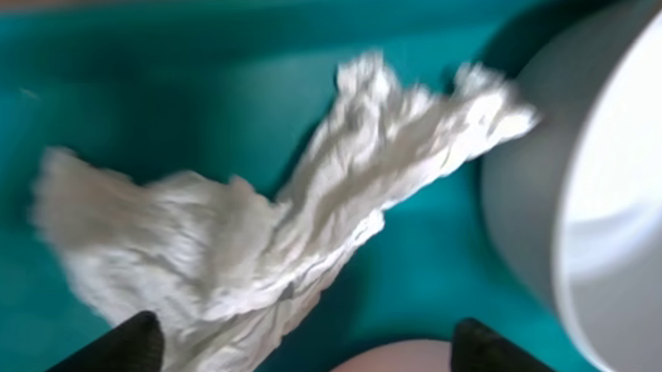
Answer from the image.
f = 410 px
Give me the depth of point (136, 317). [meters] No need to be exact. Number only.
0.08

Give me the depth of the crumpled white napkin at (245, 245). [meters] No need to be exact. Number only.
0.11

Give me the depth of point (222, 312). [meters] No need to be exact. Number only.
0.12

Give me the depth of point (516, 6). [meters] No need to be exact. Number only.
0.12

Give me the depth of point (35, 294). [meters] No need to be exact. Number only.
0.11

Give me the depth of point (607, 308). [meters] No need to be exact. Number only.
0.15

